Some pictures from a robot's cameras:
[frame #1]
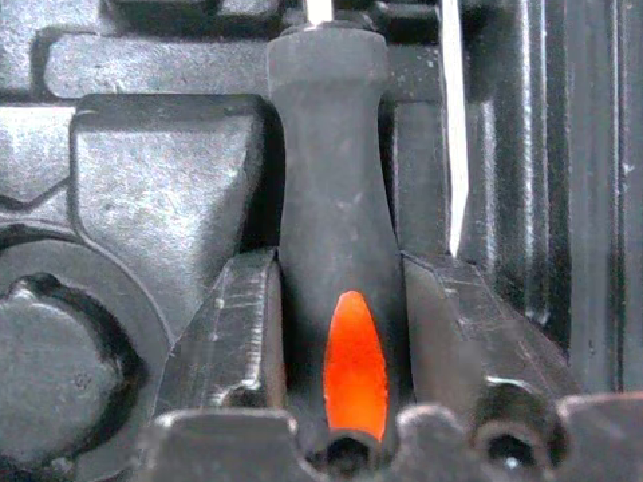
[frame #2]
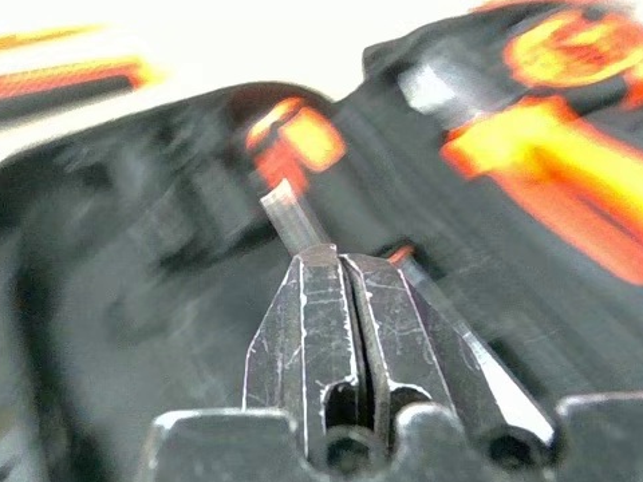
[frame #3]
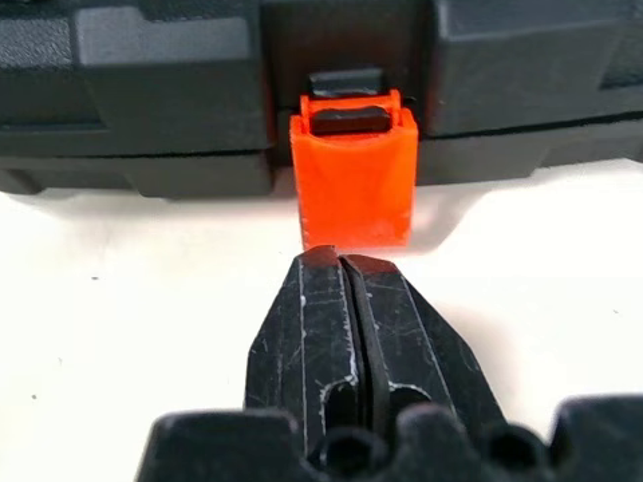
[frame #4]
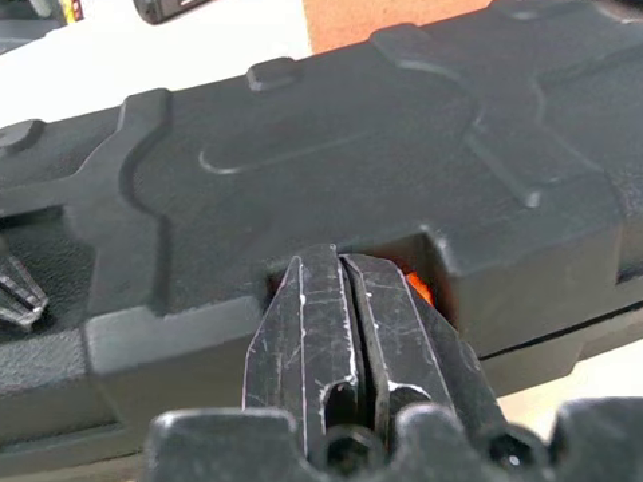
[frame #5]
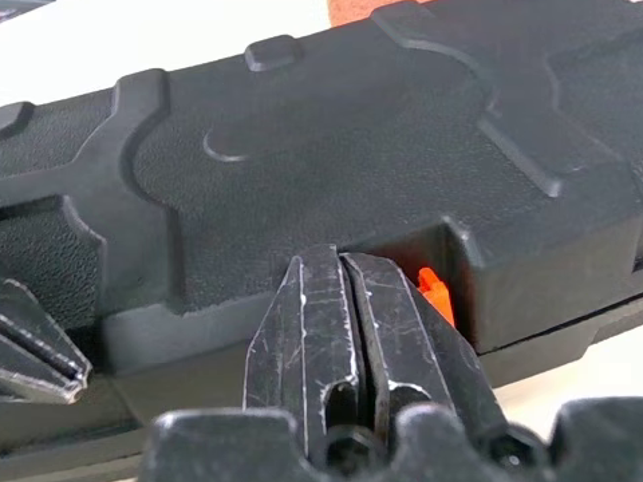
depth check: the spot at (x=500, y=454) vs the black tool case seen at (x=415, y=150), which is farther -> The black tool case seen at (x=415, y=150), it's more distant.
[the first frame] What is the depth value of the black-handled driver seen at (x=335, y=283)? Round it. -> That's 8 cm.
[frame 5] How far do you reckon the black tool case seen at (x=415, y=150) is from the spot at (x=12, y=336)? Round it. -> My estimate is 9 cm.
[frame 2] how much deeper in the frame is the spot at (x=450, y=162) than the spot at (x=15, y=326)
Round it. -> The gap is 3 cm.
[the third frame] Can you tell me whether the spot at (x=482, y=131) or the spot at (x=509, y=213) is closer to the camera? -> The spot at (x=482, y=131) sits closer.
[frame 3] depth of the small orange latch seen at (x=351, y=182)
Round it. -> About 12 cm from the camera.
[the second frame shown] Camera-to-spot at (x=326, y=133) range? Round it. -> Depth: 20 cm.
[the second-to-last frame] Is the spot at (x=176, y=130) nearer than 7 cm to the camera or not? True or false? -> False.
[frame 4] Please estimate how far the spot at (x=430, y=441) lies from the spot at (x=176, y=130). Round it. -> The distance is about 14 cm.
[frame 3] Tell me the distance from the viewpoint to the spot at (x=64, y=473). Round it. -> Roughly 12 cm.
